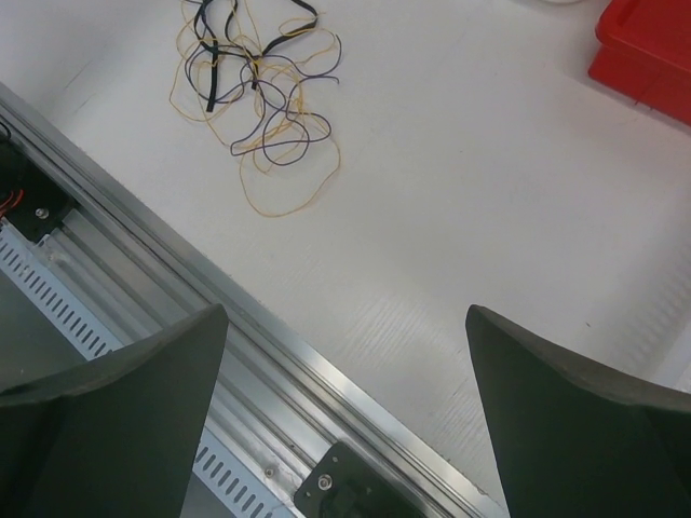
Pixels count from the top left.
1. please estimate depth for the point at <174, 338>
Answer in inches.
About 4.2 inches
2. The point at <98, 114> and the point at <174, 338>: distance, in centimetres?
About 54.2 centimetres
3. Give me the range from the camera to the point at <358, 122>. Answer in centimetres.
About 47.4 centimetres
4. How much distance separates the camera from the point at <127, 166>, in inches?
About 19.9 inches
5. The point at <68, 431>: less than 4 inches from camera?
Yes
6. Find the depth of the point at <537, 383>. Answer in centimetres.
About 9.3 centimetres
